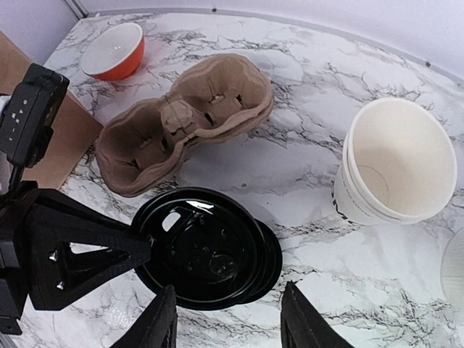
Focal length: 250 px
From the fingertips, the distance to the small bowl seen at (112, 58) comes to 0.42 meters.
